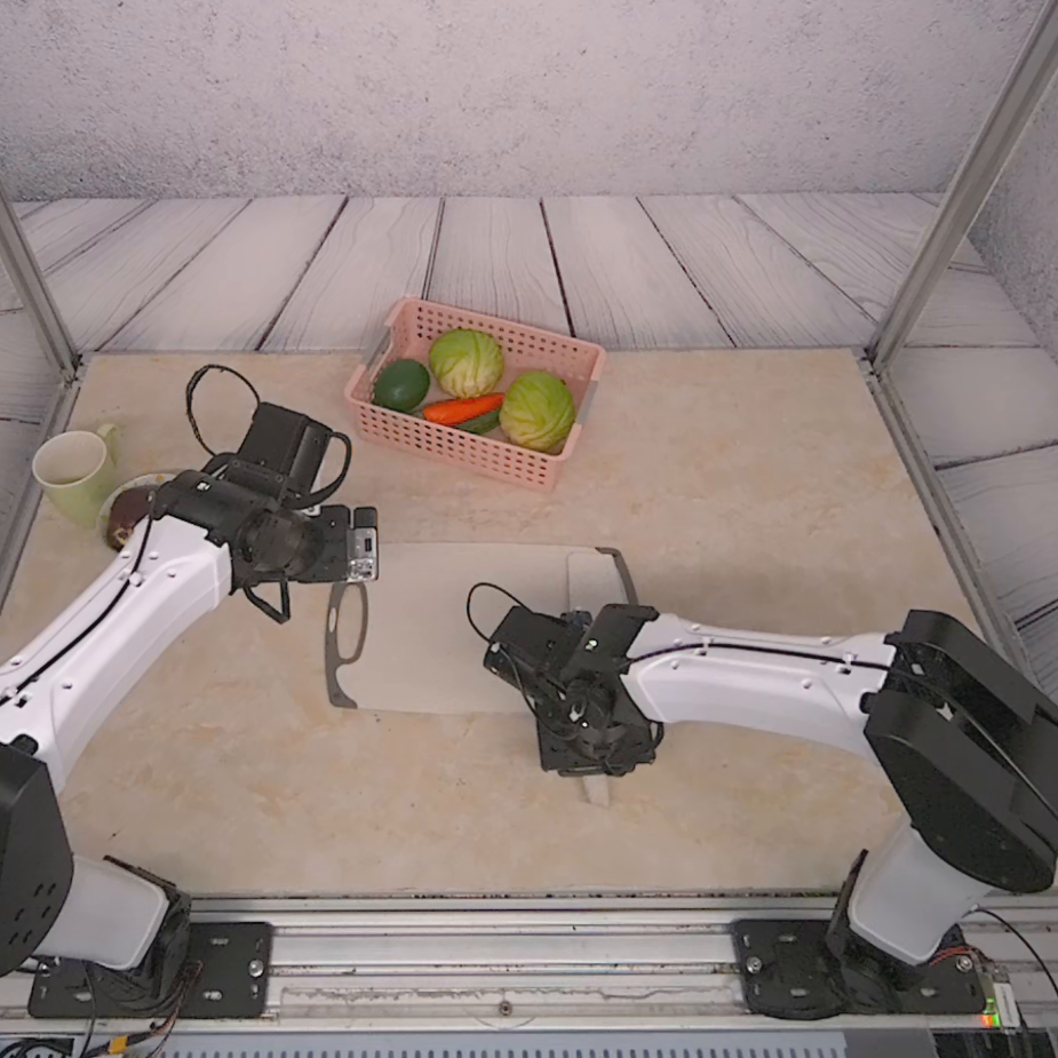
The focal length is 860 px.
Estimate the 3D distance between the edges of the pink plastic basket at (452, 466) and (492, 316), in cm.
23.0
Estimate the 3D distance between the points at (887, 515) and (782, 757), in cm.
36.1
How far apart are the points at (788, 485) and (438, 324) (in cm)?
50.4
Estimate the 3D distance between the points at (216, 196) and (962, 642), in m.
0.917
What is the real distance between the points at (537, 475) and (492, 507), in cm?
7.0
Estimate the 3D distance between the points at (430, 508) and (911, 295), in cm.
71.1
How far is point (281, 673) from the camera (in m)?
0.926
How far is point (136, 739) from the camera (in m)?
0.885
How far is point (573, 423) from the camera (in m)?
1.054
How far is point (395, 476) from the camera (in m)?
1.102
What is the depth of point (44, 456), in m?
0.997
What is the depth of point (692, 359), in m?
1.240
